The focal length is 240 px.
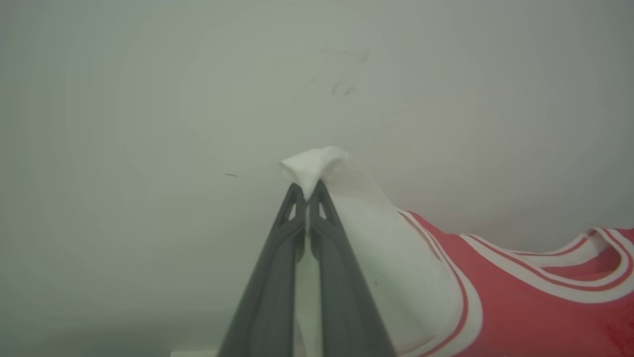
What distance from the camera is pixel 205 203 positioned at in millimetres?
287

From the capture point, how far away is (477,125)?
0.833 feet

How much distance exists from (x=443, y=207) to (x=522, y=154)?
0.11m

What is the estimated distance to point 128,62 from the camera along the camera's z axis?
0.726 ft

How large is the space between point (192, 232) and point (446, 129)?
325 mm

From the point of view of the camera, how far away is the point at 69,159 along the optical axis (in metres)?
0.26

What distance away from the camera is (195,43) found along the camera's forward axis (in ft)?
0.71

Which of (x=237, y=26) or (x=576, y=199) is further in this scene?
(x=576, y=199)

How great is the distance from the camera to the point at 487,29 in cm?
21.7

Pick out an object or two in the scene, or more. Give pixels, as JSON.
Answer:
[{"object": "garment", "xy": [519, 307]}]

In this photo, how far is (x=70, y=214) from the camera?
0.945ft

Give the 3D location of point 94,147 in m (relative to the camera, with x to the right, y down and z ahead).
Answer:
(-0.238, -0.026, 0.254)

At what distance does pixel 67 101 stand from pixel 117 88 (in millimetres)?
58

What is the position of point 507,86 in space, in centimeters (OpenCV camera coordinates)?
(19.6, -8.6, 23.8)

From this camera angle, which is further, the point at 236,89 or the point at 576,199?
the point at 576,199

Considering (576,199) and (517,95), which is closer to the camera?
(517,95)

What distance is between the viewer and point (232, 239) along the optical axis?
31.2cm

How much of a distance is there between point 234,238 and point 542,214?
0.40 m
